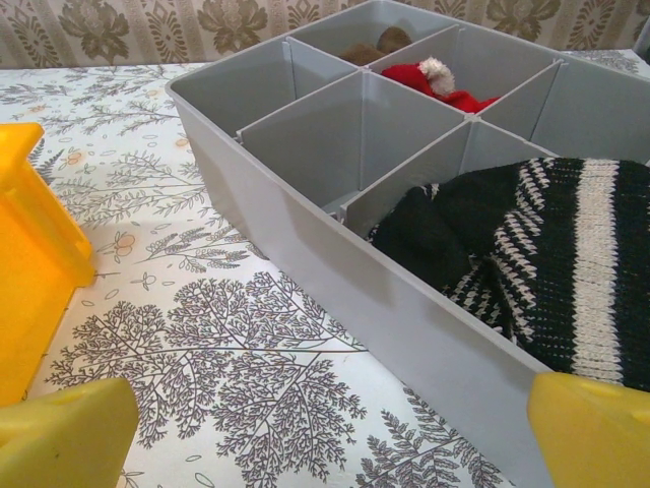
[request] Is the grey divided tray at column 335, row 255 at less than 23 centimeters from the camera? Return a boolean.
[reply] true
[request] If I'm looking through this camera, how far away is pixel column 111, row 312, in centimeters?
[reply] about 20.0 centimeters
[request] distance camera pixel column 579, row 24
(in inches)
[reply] about 15.3 inches
